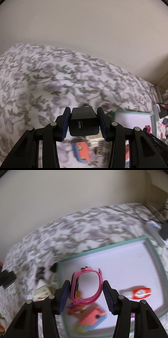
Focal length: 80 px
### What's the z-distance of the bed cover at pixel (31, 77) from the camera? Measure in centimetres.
roughly 28.8 cm

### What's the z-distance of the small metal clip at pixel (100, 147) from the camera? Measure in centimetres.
roughly 18.1 cm

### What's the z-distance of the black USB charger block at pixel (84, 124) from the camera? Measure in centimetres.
roughly 9.2 cm

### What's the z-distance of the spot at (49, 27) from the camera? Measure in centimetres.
roughly 37.2 cm

